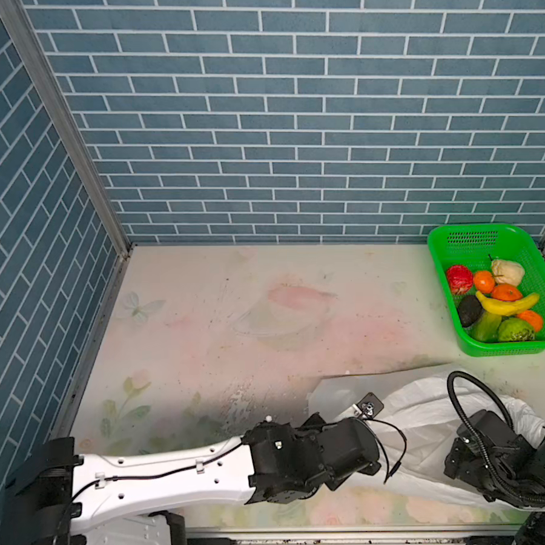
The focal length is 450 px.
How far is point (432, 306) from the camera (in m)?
1.114
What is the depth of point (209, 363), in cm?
101.6
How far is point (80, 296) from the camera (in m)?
1.071
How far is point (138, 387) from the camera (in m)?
0.963
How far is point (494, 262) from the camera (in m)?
1.133
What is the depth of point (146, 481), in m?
0.446
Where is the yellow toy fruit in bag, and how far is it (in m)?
(492, 307), 1.015 m
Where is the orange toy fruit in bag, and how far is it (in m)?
(505, 291), 1.075 m
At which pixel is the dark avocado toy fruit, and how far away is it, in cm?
(470, 307), 104.1 cm
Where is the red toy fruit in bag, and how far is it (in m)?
(460, 278), 1.092 m
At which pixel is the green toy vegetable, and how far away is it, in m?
(486, 328), 1.007 m
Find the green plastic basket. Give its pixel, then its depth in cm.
(501, 292), 107.3 cm
